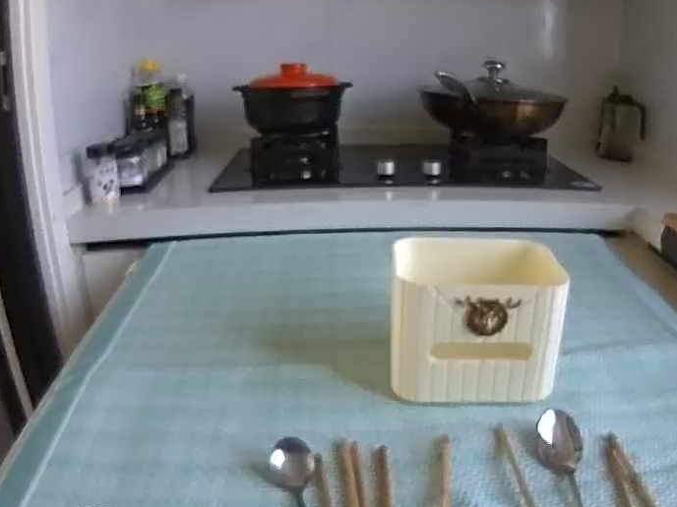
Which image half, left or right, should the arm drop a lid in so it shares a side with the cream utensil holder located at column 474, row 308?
right
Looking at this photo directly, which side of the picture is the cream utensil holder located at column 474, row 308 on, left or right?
right
